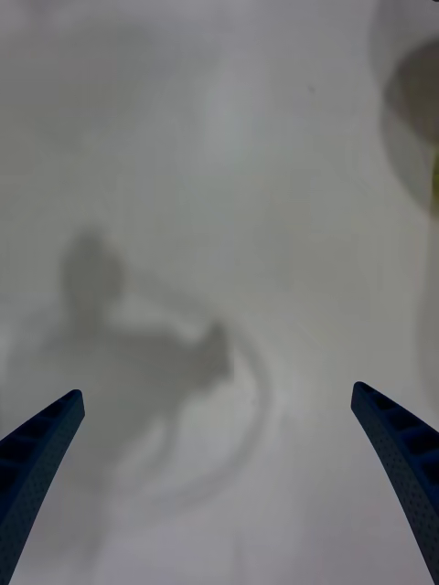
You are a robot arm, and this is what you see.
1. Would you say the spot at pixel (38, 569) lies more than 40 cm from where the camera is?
no
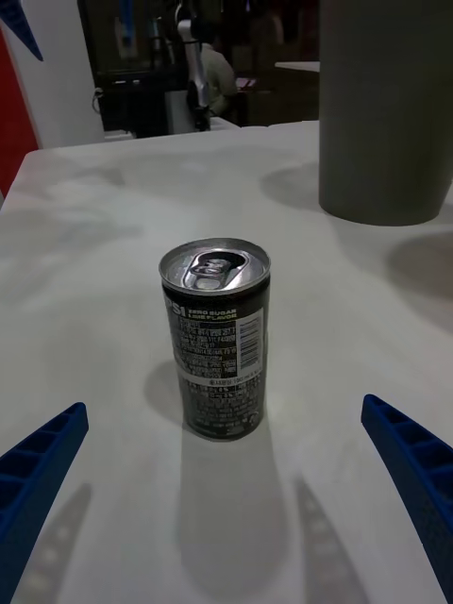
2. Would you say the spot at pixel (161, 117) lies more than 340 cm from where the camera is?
no
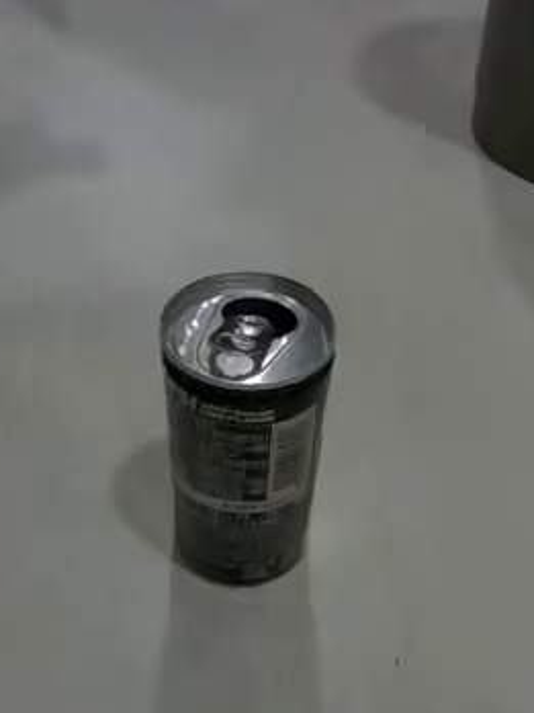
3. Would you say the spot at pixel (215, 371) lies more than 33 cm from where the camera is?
no
